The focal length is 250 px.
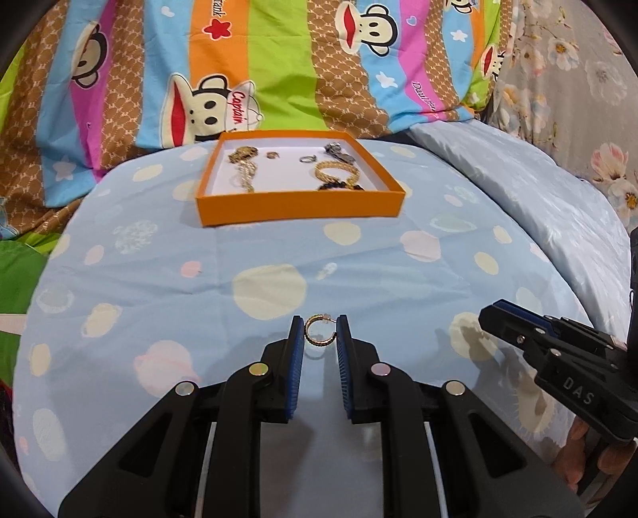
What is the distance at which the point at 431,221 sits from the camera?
10.34 inches

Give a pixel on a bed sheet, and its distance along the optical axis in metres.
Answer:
(359, 271), 0.197 metres

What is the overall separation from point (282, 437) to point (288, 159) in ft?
1.092

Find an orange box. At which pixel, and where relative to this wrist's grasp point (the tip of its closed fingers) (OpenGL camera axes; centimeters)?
[299,203], offset (-1.7, 8.6, -9.1)

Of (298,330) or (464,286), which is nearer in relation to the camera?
(298,330)

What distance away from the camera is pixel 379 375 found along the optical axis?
7.5 cm

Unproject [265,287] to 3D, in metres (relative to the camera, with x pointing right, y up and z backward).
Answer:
(-0.040, -0.021, -0.178)

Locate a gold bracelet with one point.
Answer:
(333, 171)

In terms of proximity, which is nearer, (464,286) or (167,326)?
(167,326)

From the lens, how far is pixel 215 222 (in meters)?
0.214

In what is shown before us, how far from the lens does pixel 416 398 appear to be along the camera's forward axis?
6.2 cm

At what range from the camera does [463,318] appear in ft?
0.566

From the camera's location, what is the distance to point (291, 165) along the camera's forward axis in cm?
31.9

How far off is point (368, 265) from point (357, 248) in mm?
21

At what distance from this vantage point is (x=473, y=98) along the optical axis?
0.702 m

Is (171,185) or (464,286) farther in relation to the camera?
(171,185)

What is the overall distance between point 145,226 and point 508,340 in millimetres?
329

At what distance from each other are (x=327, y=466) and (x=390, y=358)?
8.1 centimetres

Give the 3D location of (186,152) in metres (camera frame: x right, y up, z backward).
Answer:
(-0.221, 0.179, -0.337)

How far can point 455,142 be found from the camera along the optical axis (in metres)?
0.428

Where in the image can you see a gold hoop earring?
[314, 330]
